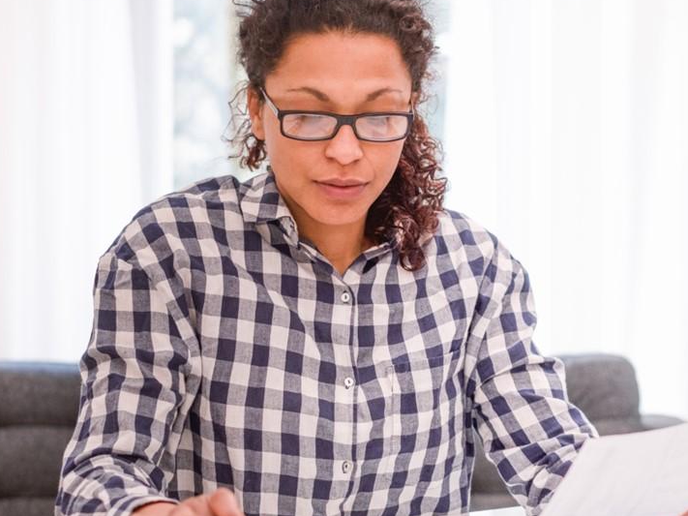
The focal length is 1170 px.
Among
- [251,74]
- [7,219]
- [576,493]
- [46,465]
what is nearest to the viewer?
[576,493]

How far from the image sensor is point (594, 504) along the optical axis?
38.8 inches

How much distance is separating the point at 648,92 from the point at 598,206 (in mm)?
350

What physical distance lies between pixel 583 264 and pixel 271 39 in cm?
196

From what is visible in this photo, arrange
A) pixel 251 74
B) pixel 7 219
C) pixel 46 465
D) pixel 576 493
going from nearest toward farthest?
pixel 576 493
pixel 251 74
pixel 46 465
pixel 7 219

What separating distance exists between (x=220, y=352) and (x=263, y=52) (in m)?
0.36

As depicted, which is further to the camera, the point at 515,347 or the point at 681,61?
the point at 681,61

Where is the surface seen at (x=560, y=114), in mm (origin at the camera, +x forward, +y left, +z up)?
(3201, -595, 393)

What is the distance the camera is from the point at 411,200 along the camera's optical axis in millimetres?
1534

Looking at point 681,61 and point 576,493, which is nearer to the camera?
point 576,493

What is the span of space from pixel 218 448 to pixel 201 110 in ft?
5.95

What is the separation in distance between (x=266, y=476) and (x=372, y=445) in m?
0.13

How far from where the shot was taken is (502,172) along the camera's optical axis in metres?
3.15

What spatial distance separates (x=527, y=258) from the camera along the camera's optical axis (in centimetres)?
318

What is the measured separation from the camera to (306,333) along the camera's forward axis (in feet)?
4.65

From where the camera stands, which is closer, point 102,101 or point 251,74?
point 251,74

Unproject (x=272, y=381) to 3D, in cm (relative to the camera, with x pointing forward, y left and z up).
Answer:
(139, 9, -15)

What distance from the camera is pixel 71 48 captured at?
9.71 feet

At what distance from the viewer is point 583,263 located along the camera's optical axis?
3184 mm

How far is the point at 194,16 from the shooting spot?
309 cm

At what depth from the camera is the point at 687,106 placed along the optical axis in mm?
3240

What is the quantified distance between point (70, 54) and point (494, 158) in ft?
3.72

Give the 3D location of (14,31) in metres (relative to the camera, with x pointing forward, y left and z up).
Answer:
(2.92, 0.81, 0.55)
